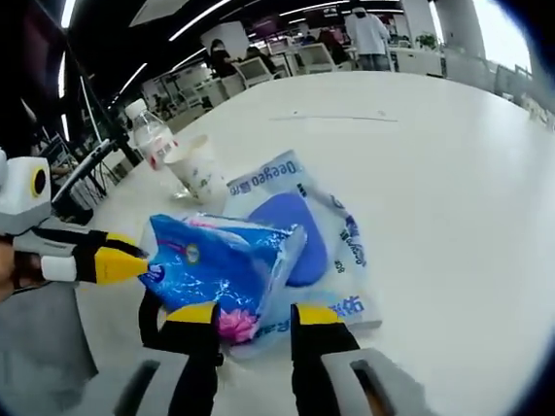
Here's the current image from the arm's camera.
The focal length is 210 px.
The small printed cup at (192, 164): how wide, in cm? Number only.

5.5

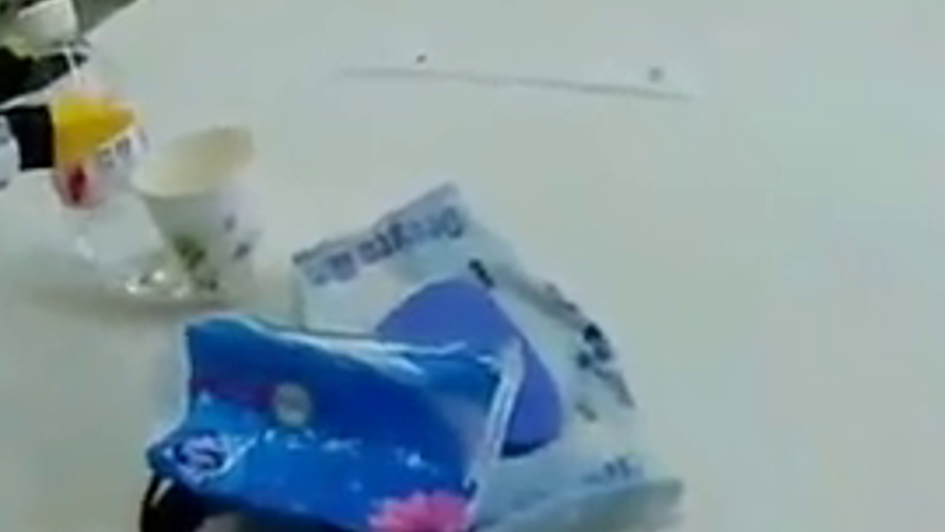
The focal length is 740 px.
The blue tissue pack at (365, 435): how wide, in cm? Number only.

7.5

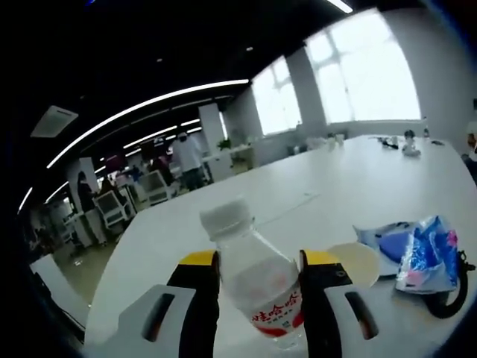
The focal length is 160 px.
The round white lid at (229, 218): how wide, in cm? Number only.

1.8

